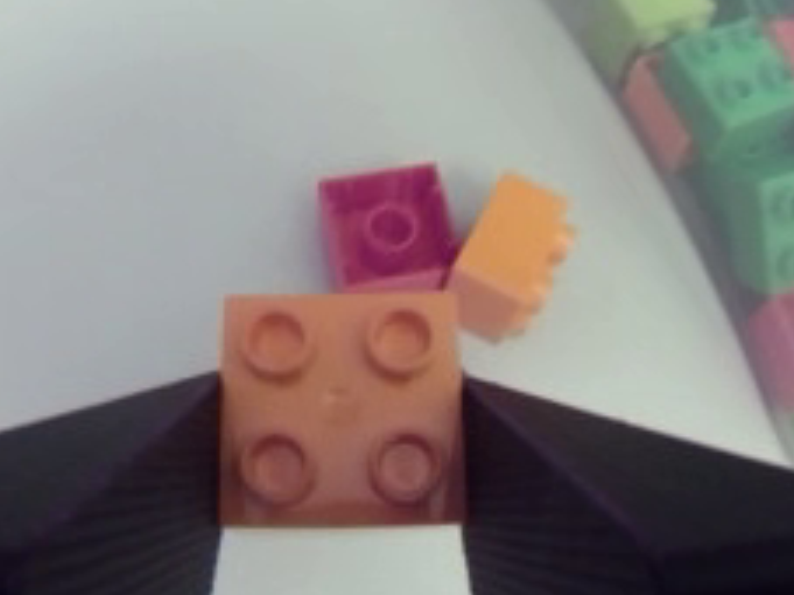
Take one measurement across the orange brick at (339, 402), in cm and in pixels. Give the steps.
Physical size ~ 2.9 cm
Edges: (337, 296), (343, 527)
Size in pixels = sqrt((343 - 337)**2 + (527 - 296)**2) = 231 px
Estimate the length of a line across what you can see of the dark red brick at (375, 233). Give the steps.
Physical size ~ 3.2 cm
Edges: (327, 242), (447, 222)
Size in pixels = sqrt((447 - 327)**2 + (242 - 222)**2) = 122 px
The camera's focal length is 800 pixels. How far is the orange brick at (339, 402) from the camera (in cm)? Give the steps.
Distance from the camera = focal length * physical size / size in pixels = 800 * 2.9 / 231 = 10.0 cm
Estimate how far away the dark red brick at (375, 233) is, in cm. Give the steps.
Distance from the camera = focal length * physical size / size in pixels = 800 * 3.2 / 122 = 21.0 cm
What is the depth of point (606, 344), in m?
0.207
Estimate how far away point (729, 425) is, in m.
0.195
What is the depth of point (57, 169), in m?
0.230
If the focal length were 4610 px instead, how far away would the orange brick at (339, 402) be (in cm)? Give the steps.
Distance from the camera = focal length * physical size / size in pixels = 4610 * 2.9 / 231 = 57.9 cm
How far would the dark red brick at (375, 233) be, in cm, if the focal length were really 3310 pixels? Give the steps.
Distance from the camera = focal length * physical size / size in pixels = 3310 * 3.2 / 122 = 86.8 cm
